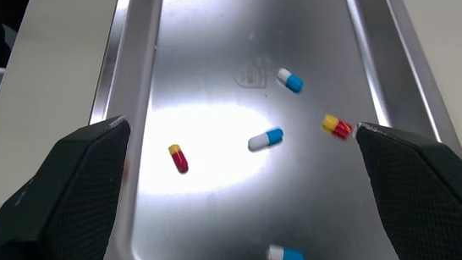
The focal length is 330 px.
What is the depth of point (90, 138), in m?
0.076
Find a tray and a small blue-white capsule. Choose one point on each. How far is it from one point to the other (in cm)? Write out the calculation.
Tray: at (227, 3), depth ≈ 28.2 cm
Small blue-white capsule: at (290, 80), depth ≈ 23.7 cm
Gap in the image plane ≈ 8.2 cm
Depth gap = 28.2 - 23.7 = 4.5 cm
Straight-line distance = √(gap in the image plane² + depth gap²) = √(8.2² + 4.5²) = 9.4 cm
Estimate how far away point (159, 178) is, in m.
0.205
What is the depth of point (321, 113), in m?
0.228
